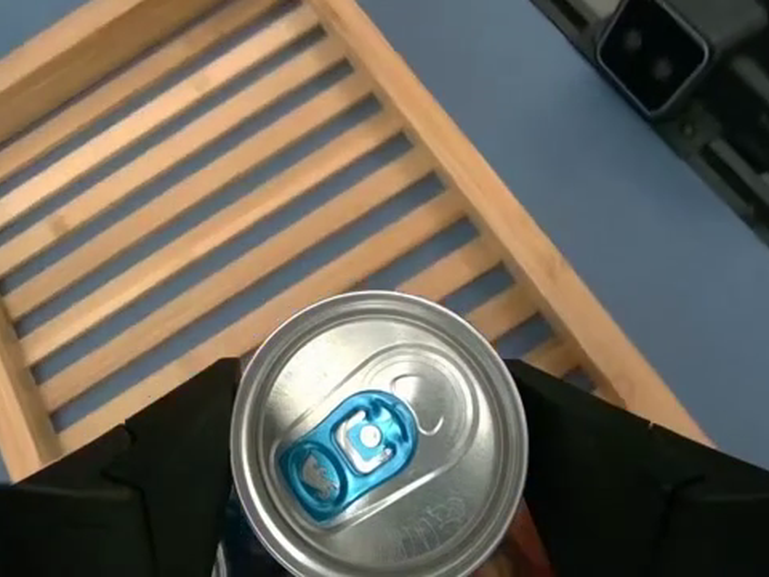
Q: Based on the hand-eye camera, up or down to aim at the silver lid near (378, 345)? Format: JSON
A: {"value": "up"}
